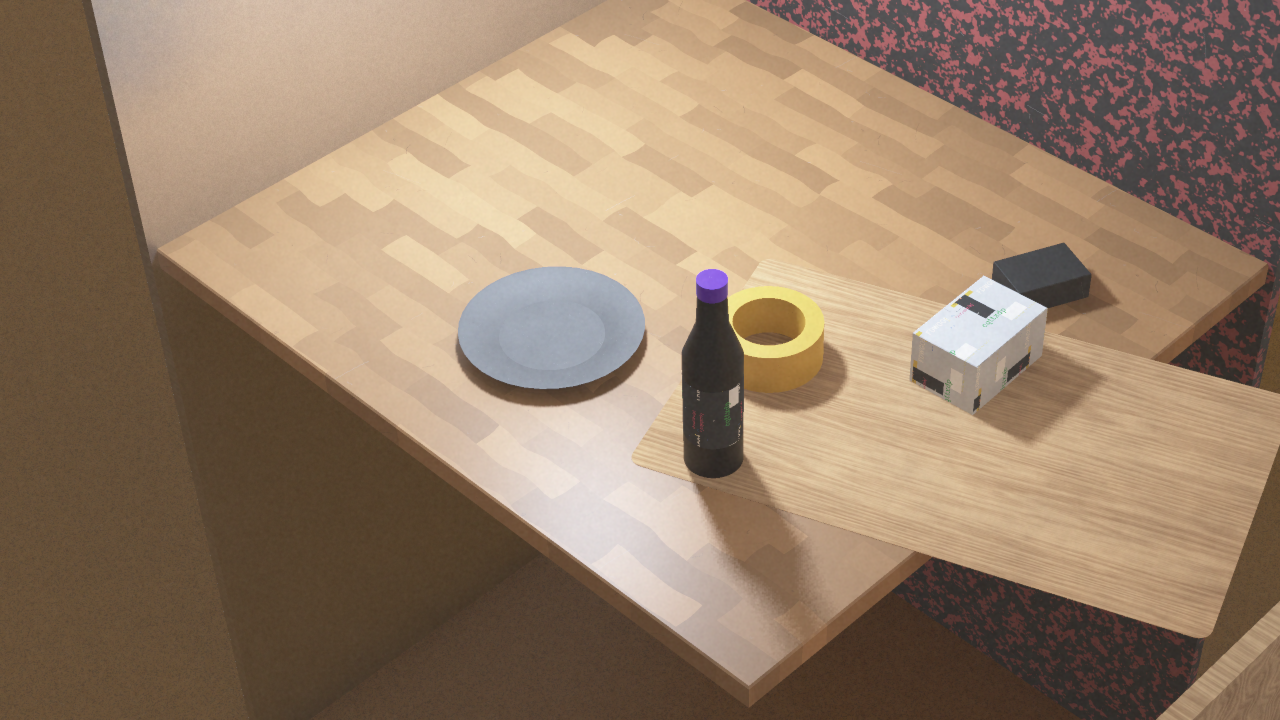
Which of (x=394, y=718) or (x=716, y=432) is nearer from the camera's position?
(x=716, y=432)

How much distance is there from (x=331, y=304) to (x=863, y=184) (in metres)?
0.625

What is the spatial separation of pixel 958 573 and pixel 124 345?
1.502m

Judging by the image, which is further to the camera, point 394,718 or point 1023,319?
point 394,718

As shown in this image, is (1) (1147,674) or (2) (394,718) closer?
(1) (1147,674)

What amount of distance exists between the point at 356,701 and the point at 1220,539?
1446mm

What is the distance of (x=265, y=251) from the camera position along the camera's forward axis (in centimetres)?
244.6

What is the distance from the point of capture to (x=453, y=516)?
310.7 centimetres

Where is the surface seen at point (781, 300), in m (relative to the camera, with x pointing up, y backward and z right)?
(0.062, -2.284, 0.149)

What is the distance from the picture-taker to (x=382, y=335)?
2.332 metres

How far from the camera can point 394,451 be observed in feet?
9.641

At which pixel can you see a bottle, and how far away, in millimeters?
(712, 384), 2072 millimeters

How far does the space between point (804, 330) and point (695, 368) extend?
21.6cm

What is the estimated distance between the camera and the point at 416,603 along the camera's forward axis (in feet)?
10.307

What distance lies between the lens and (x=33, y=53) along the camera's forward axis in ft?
14.398

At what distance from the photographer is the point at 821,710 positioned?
307.3 centimetres

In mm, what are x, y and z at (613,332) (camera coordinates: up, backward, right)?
(29, -2313, -28)

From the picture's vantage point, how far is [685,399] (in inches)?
82.96
